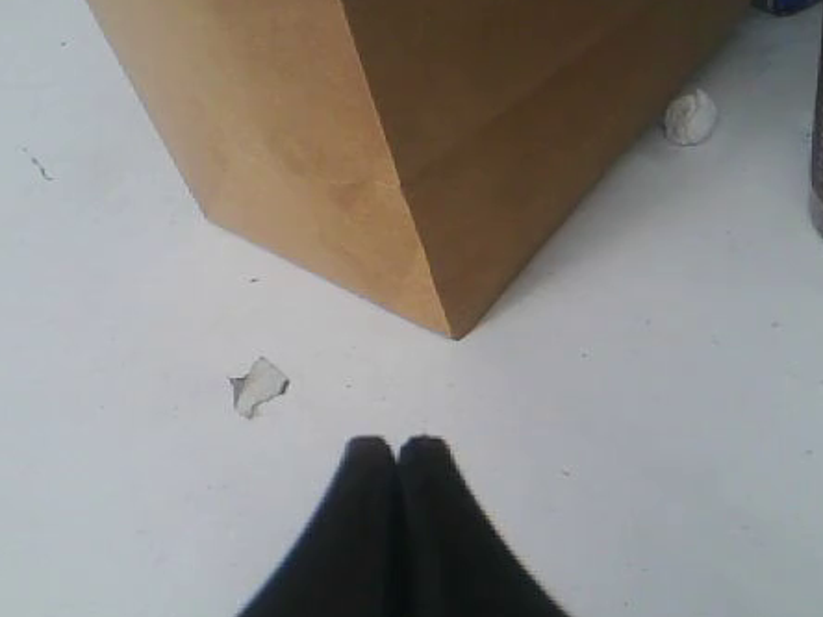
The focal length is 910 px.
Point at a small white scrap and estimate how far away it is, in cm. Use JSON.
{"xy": [260, 386], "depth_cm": 32.4}
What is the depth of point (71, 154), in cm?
47.4
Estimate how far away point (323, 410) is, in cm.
30.8
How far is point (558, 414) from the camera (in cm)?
28.4
